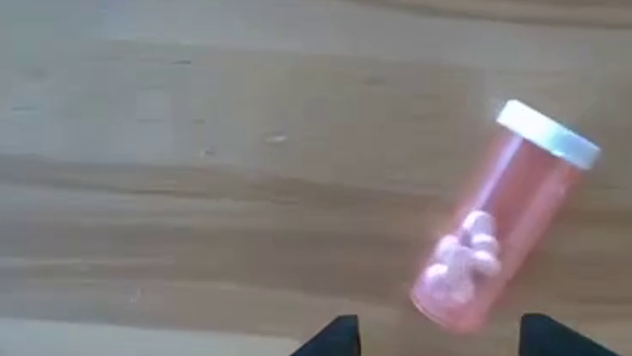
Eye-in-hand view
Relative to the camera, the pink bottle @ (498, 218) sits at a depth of 6.9 inches.
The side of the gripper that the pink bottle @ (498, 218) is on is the right.
